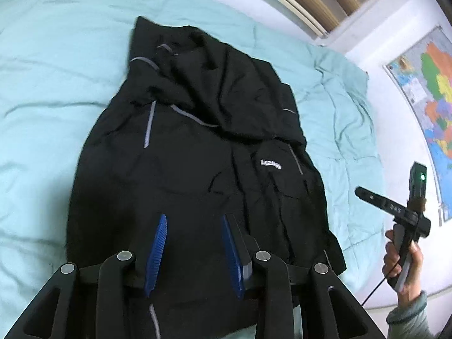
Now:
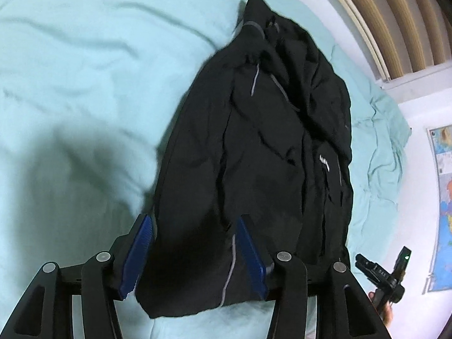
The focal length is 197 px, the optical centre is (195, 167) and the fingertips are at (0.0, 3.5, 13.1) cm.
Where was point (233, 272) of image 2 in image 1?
[162, 332]
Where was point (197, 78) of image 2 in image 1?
[80, 161]
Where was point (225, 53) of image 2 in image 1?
[108, 112]
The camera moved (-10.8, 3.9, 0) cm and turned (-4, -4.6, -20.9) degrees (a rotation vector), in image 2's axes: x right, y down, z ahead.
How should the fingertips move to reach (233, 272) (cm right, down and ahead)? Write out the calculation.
Match in image 1: (162, 332)
Lens distortion: too large to triangulate
Estimated depth ≈ 15.7 cm
Right of the camera ≈ 3.4 cm
Down from the camera ≈ 9.4 cm
From the fingertips = (right, down, depth) - fingertips = (3.4, 9.4, 15.7) - (0.0, 3.5, 13.1) = (3.4, 5.9, 2.6) cm
Would the fingertips close on that exact spot? no
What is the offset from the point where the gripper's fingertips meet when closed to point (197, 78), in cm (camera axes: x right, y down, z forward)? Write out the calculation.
Match in image 1: (80, 161)
Lens distortion: too large to triangulate
Estimated depth ≈ 20.5 cm
Right of the camera ≈ 0.2 cm
Down from the camera ≈ -10.0 cm
From the fingertips = (right, down, depth) - fingertips = (0.2, -10.0, 20.5) - (0.0, 3.5, 13.1) = (0.2, -13.5, 7.4) cm
Would the fingertips close on that exact spot? no
